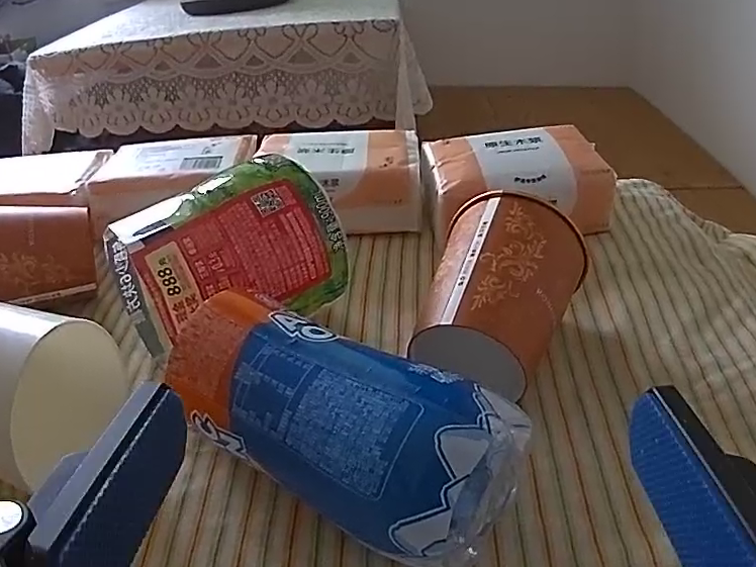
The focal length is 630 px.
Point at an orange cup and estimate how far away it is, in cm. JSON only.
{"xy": [511, 268], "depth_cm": 26.4}
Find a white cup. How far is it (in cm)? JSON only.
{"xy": [6, 386], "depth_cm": 18.0}
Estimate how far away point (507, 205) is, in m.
0.293
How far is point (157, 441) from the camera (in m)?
0.095
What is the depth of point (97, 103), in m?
1.052
